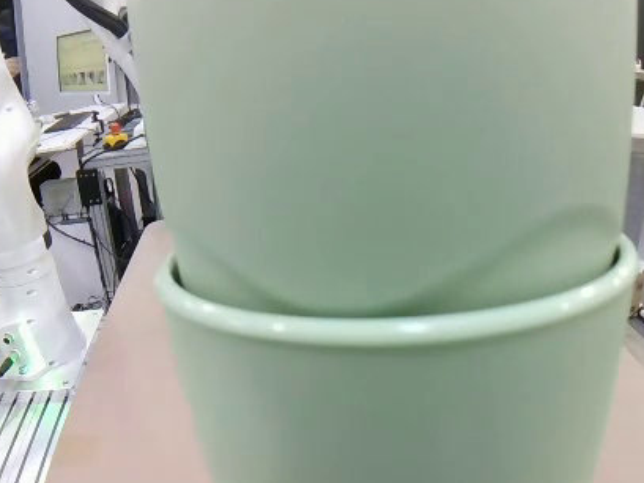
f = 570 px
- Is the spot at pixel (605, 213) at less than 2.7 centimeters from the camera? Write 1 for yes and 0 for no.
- 0
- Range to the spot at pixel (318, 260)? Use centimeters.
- ~6.3 centimeters
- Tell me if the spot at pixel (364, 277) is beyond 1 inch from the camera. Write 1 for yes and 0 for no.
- 1
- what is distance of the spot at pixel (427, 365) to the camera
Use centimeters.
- ~6.1 centimeters
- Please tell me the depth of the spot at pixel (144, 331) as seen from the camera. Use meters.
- ~0.664 meters
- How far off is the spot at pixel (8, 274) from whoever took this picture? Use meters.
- ~0.755 meters
